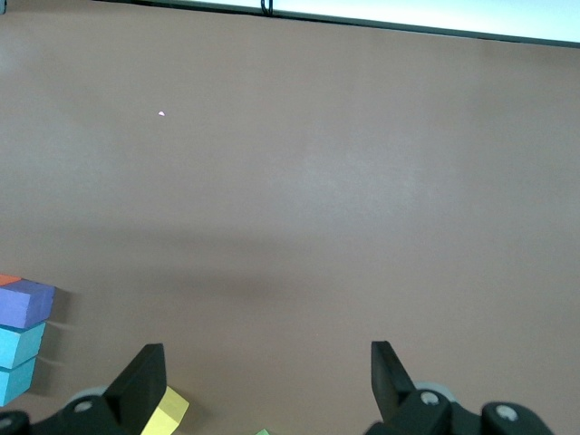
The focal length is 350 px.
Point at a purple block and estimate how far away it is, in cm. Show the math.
Position in the image: (24, 299)
Opposite edges: (20, 327), (29, 281)
Span in pixels = sqrt((29 - 20)^2 + (327 - 281)^2) = 47 px
Real span: about 7.9 cm
Depth = focal length * real span / span in pixels = 350 * 7.9 / 47 = 58.8 cm
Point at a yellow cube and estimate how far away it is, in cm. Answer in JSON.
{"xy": [166, 419], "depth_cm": 56.9}
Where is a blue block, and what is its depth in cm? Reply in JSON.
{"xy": [19, 343], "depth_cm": 57.3}
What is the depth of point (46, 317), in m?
0.623
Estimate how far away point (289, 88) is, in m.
0.609
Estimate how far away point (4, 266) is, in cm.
62.8
